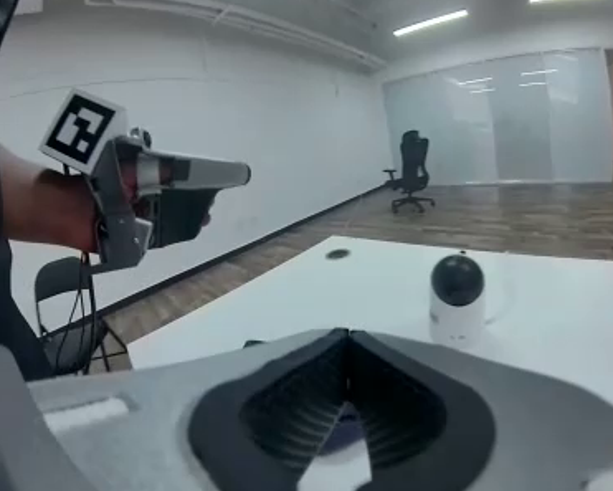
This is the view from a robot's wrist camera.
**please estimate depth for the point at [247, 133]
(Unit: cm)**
283.7 centimetres

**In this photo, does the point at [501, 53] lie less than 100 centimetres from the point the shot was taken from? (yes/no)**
No

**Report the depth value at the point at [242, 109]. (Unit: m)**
2.721 metres

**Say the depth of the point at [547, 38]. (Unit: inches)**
75.5 inches

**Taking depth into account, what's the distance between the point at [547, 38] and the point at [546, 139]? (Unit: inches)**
65.6 inches

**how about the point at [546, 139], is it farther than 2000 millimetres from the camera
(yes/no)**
Yes

